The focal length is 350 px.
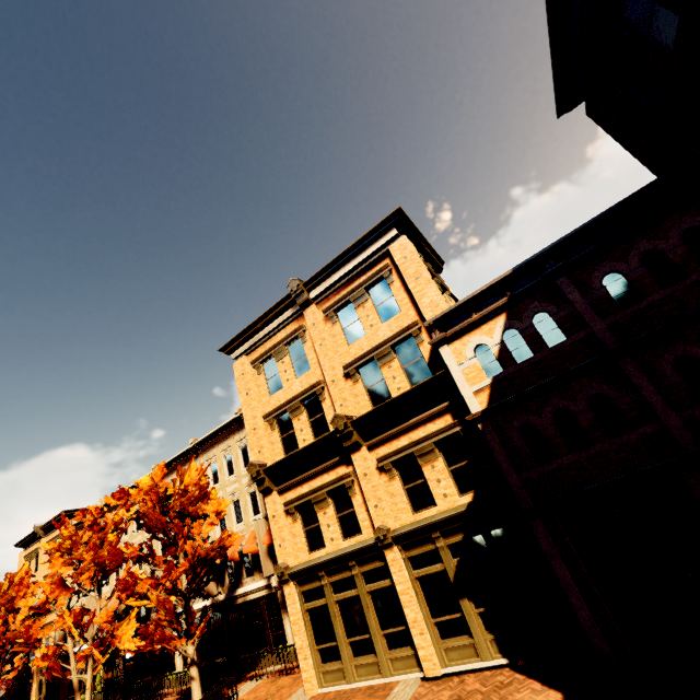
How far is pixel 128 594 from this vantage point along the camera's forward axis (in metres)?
14.1

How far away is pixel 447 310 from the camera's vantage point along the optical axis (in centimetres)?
1184

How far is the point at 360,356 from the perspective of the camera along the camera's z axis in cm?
1444

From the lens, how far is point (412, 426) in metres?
12.8

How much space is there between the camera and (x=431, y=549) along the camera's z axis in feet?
37.6

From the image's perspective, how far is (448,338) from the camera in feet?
39.3

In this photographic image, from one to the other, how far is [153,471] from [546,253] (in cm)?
1688

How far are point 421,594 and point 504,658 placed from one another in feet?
8.67

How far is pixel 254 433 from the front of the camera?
16.7 m

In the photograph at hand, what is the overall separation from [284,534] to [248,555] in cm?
853

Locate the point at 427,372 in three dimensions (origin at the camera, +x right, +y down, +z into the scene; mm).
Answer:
(2876, 836, 13055)

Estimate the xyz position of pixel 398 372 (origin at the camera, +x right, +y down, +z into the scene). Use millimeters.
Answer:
(1887, 869, 13570)

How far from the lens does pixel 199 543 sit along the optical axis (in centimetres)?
1552

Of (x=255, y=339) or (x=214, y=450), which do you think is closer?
(x=255, y=339)

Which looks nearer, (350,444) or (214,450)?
(350,444)

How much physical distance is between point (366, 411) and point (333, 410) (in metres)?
2.12

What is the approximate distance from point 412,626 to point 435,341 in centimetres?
909

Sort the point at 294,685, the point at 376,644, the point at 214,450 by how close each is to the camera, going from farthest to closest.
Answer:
the point at 214,450
the point at 294,685
the point at 376,644

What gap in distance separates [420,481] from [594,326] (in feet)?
23.9

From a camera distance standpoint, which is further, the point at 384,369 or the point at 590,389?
the point at 384,369

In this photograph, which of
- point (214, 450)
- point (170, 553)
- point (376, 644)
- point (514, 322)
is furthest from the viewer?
point (214, 450)

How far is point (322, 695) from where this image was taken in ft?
39.9

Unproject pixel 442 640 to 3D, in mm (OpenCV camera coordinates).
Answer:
(2859, 8984, 10828)
